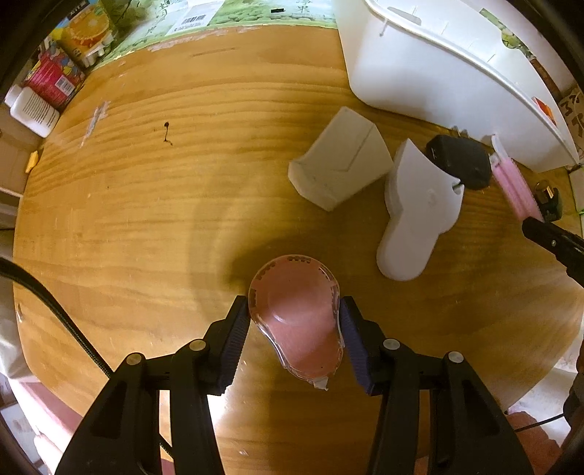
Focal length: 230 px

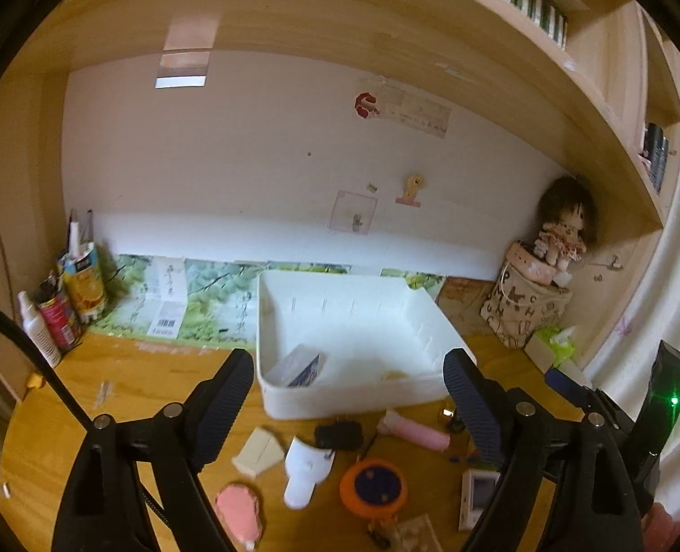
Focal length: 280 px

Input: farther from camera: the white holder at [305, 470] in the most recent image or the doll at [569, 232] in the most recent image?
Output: doll
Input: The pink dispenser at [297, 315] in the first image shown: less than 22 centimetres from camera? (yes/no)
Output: yes
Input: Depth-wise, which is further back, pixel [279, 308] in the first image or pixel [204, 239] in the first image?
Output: pixel [204, 239] in the first image
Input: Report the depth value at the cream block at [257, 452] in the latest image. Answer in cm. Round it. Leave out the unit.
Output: 25
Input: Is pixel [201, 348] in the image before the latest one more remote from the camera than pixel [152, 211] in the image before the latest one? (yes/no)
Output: no
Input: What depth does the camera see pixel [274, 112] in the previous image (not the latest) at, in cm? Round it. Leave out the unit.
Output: 14
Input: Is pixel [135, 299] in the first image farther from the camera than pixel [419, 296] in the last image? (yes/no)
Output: no
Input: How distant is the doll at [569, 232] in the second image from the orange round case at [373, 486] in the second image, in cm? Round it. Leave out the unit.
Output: 64
